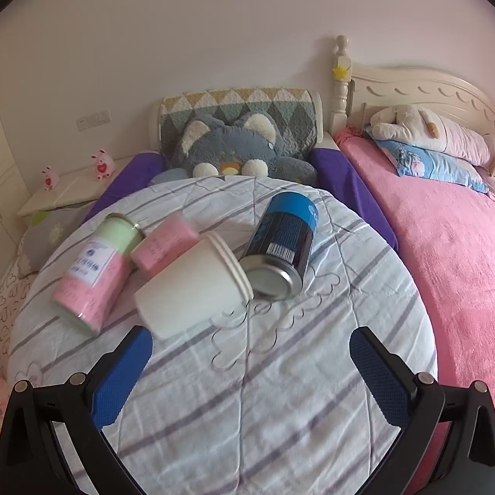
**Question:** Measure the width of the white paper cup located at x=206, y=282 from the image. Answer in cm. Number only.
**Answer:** 5.9

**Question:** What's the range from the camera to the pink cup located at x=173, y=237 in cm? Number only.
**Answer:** 23.2

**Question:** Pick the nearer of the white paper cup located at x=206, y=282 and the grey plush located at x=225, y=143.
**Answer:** white paper cup

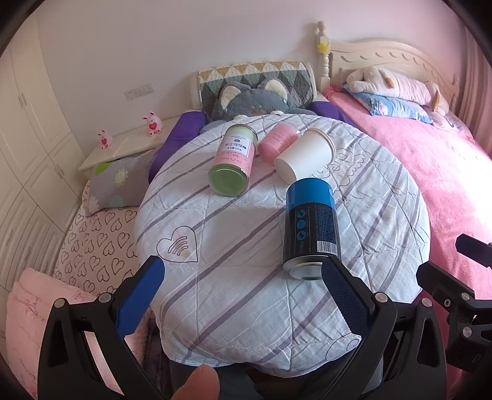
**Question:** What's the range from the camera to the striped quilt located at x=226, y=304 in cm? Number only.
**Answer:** 19.4

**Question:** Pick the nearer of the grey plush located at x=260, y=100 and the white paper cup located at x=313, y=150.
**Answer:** white paper cup

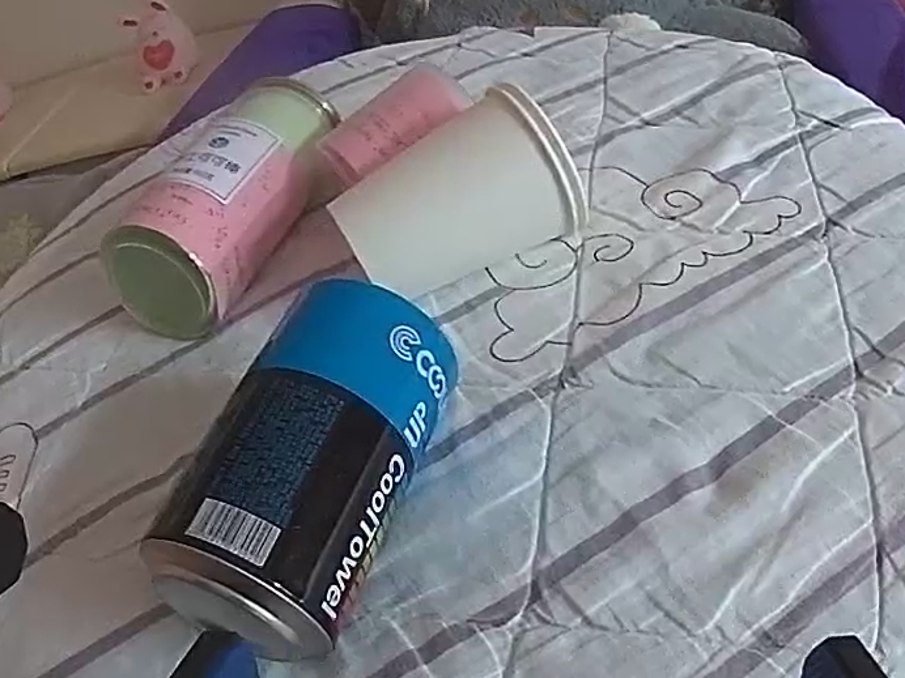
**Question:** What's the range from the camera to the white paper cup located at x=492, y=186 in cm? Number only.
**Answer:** 31.0

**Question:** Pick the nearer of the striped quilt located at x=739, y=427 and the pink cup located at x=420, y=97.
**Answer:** striped quilt

